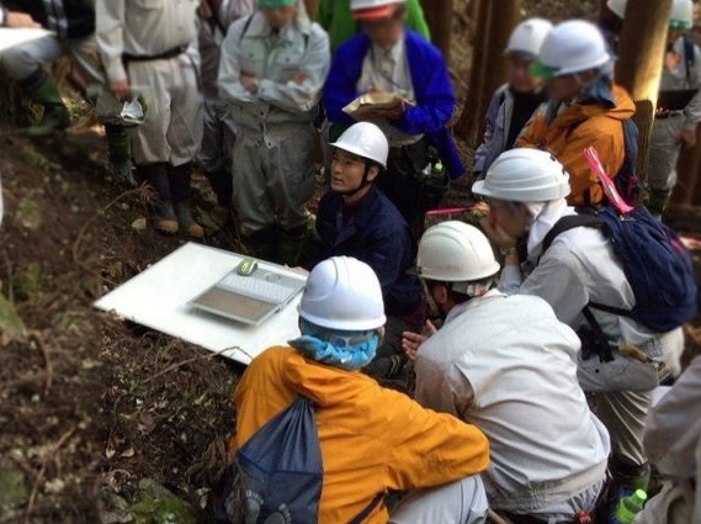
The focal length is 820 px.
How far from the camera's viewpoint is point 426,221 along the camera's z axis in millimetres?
5616

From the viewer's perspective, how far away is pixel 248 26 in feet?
17.8

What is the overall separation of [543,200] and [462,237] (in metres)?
0.55

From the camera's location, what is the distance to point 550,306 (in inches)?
158

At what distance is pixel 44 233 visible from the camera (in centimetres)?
466

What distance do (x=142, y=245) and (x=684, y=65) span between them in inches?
189

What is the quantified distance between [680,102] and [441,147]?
2802 millimetres

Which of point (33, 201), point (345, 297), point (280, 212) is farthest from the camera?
point (280, 212)

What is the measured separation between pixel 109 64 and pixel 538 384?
3.16 meters

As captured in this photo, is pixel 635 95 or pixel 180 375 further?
pixel 635 95

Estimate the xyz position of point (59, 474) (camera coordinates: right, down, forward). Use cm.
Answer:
(-113, 82, 313)

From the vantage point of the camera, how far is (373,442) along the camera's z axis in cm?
316

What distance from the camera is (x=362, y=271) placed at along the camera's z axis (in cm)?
322

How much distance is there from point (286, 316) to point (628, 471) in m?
2.04

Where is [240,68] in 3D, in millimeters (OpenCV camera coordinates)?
(-746, -1317, 5476)

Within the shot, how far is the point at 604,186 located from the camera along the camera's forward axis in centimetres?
462

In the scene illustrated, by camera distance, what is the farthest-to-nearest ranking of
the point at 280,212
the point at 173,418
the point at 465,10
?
the point at 465,10 > the point at 280,212 > the point at 173,418

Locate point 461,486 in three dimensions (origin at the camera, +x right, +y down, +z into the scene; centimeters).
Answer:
(44, 91, 351)

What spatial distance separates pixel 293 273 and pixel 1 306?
1.88 meters

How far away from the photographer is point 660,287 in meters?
4.07

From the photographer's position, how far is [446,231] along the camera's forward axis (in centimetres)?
383

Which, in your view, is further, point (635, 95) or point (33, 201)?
point (635, 95)

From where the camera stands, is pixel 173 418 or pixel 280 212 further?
pixel 280 212
